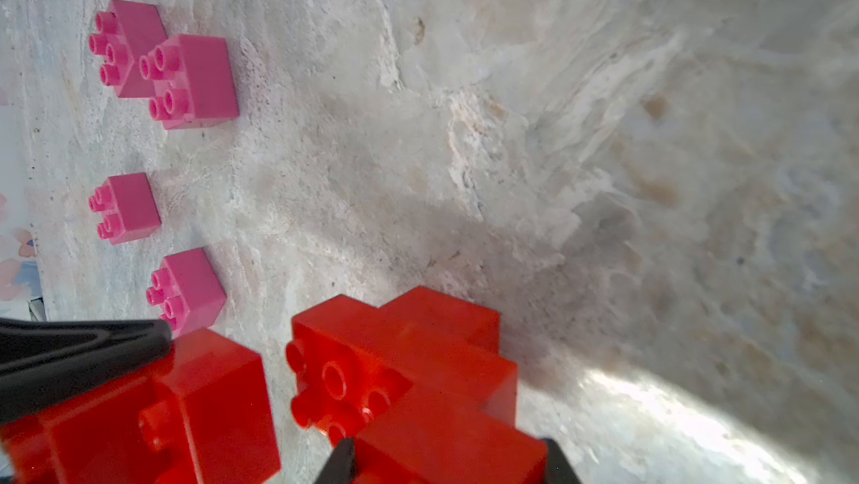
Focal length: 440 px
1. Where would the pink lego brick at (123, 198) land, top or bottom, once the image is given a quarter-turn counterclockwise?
Bottom
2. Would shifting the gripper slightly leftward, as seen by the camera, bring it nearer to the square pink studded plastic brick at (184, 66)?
Yes
